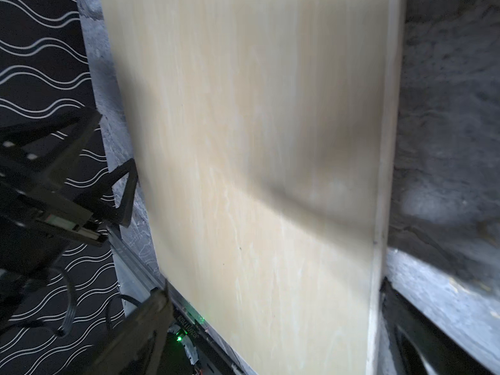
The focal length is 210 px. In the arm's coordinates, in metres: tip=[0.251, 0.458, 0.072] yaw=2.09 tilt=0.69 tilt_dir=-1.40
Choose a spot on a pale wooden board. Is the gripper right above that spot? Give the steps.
Pale wooden board: pixel (255, 78)
Spot straight below the gripper: (318, 261)
Offset right in the picture ≈ -0.037 m
Offset up in the picture ≈ 0.094 m
Picture right, in the arm's axes = (cos(yaw), sin(yaw)) = (cos(2.09), sin(2.09)) = (-0.496, 0.868)
Picture up, in the arm's axes = (-sin(yaw), cos(yaw)) = (-0.868, -0.496)
Move = offset right × picture right + offset up × picture up = -0.037 × (-0.496, 0.868) + 0.094 × (-0.868, -0.496) = (-0.063, -0.079) m
New position = tip + move = (0.251, 0.458) + (-0.063, -0.079) = (0.188, 0.379) m
Length of the move = √((-0.063)² + (-0.079)²) = 0.101 m
Lined up (within 0.02 m)? 0.101 ≥ 0.02, so no
